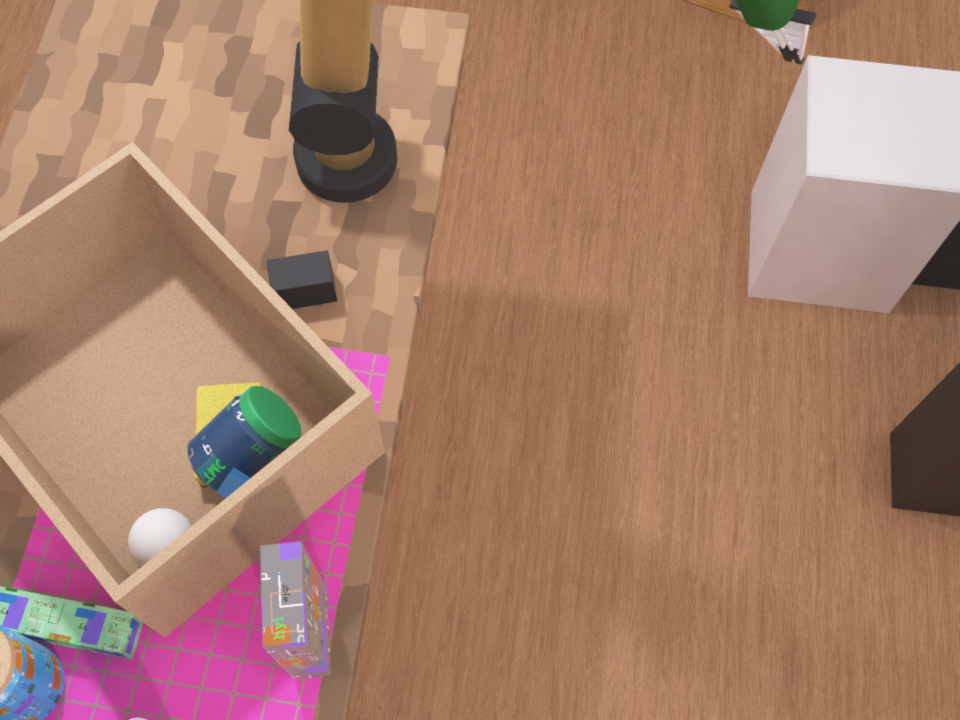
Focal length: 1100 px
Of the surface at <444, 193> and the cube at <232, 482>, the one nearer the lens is the cube at <232, 482>.
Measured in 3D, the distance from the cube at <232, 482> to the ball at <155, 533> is 4 in.
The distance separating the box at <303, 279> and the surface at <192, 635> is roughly 16 in.
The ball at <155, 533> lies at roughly 44 in from the camera.
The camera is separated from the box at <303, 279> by 49 in.
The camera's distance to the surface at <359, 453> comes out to 46 in.
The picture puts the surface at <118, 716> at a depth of 43 in.
